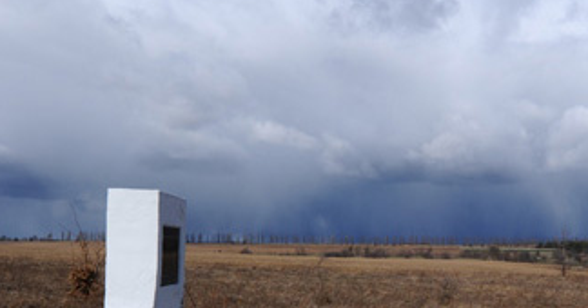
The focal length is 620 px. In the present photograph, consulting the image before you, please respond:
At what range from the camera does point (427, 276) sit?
3683 centimetres

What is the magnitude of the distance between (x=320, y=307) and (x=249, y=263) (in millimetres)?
32724

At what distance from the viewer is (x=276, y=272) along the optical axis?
121ft

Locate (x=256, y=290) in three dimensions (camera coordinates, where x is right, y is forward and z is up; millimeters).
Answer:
(-1373, 25195, -5573)

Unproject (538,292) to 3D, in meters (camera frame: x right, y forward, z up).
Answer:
(10.54, 25.10, -5.96)

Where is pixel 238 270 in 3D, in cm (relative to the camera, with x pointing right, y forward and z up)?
(-321, 3927, -739)

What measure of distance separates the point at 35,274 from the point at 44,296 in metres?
9.62

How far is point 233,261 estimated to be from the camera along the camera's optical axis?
5529 centimetres

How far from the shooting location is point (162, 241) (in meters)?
6.19

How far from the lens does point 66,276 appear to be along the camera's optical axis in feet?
97.8

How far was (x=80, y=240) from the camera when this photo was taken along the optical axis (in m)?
19.9

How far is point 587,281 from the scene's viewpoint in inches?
1370

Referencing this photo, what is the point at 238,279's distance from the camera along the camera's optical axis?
31.1 m

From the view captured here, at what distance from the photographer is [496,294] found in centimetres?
2402

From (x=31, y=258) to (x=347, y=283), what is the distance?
2653cm
